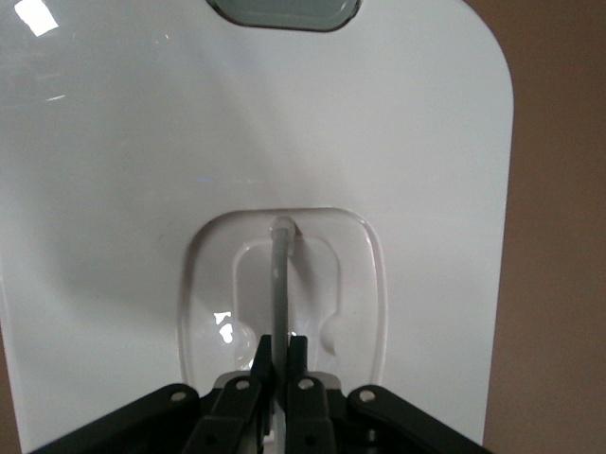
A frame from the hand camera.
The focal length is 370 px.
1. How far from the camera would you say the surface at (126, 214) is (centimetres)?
That's 14.7 cm.
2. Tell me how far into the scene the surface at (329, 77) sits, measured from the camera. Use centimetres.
Depth: 15.6 cm.
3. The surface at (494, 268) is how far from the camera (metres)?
Looks like 0.185 m.
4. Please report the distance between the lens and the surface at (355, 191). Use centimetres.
Roughly 16.6 cm from the viewpoint.
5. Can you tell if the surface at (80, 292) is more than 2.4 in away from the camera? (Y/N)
Y
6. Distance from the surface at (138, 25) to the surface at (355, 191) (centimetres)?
About 10.7 cm.
